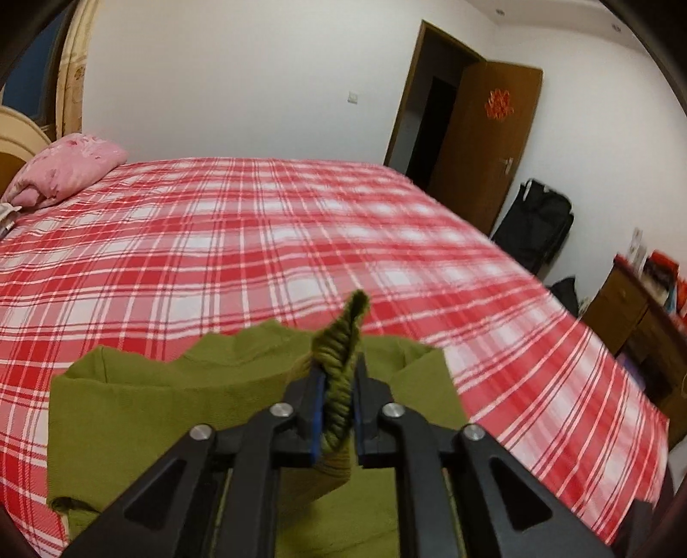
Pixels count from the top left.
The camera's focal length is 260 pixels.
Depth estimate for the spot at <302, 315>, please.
The depth is 323 millimeters.
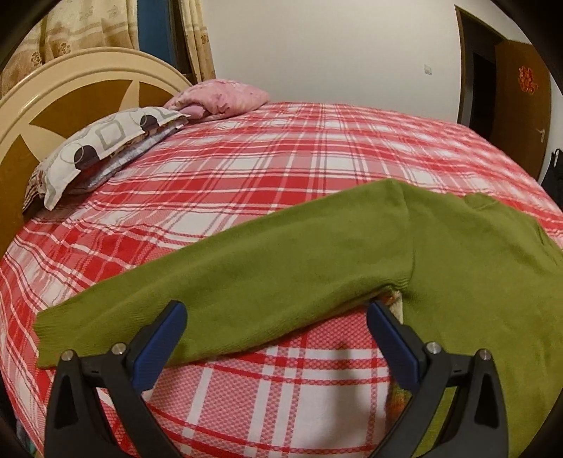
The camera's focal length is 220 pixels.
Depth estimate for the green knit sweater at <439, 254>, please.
The depth is 162 millimeters.
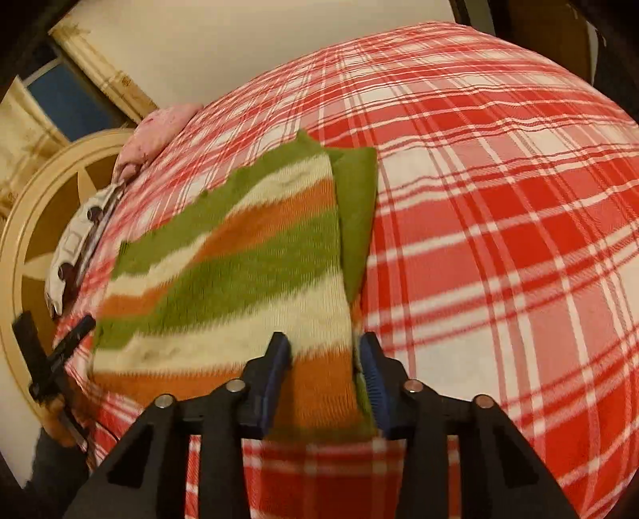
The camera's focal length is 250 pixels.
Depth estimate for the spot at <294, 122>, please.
The depth is 308 millimeters.
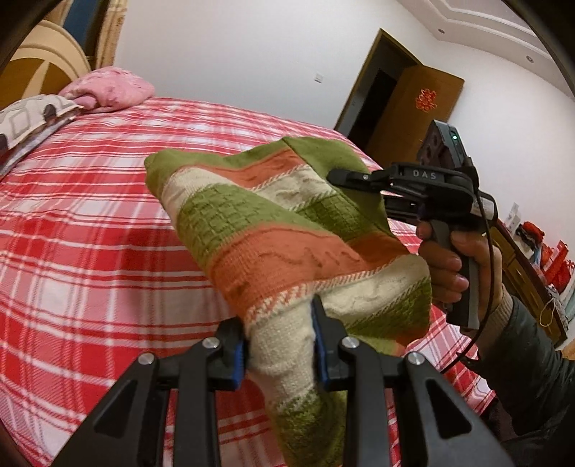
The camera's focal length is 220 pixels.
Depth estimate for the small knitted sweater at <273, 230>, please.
The depth is 116 millimeters.
